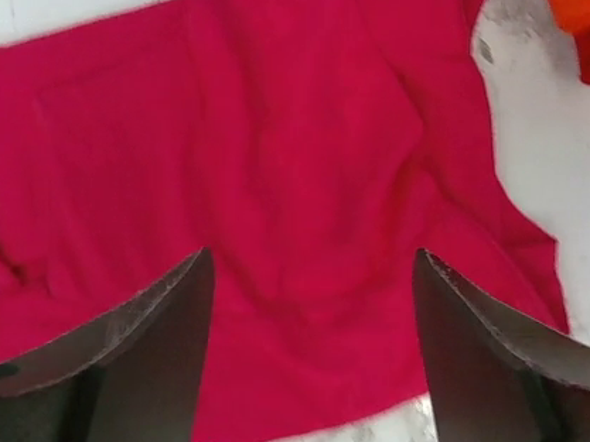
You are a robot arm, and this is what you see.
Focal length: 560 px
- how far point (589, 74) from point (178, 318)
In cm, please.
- 23.4 cm.
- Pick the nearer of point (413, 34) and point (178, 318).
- Point (178, 318).
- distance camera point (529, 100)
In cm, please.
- 27.4 cm.
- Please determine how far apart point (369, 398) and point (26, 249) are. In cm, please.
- 18.1 cm.
